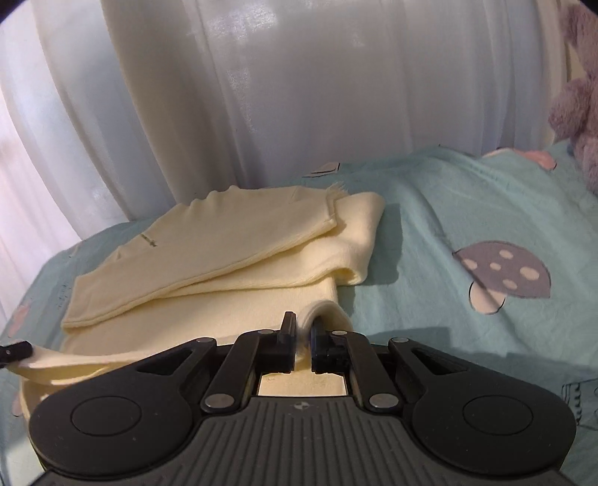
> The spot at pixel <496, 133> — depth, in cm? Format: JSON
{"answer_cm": 44.9}
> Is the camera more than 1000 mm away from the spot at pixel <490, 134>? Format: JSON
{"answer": false}
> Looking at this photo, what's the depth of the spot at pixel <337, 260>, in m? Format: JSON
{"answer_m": 0.233}
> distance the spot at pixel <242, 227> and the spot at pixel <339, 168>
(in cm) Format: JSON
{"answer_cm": 20.4}
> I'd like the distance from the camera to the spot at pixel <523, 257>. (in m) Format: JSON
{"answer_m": 0.197}
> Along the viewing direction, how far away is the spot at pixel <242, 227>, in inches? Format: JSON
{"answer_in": 13.7}
